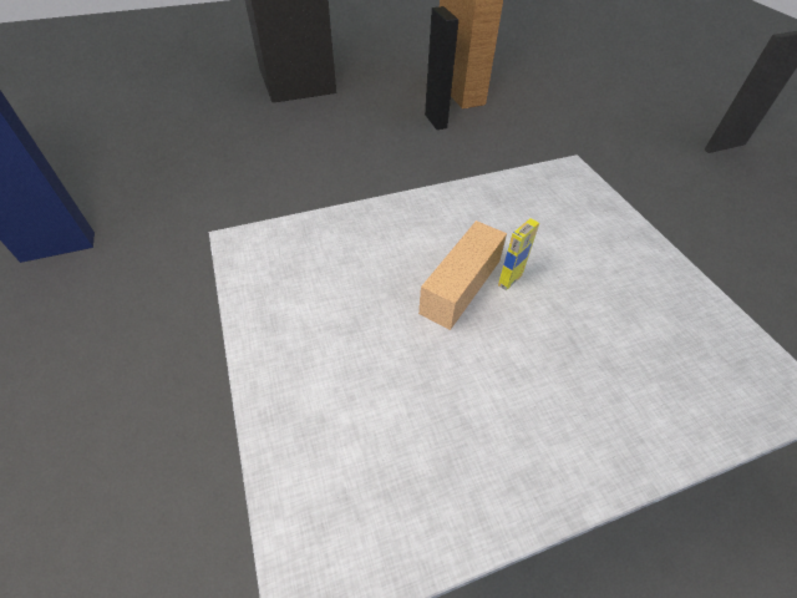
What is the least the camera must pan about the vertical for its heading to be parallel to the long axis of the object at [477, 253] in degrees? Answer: 32°
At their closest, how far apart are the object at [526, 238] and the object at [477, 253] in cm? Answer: 2.1 cm
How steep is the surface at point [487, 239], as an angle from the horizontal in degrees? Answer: 0°
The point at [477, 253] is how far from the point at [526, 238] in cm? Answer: 7.7 cm
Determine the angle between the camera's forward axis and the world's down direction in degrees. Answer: 40°
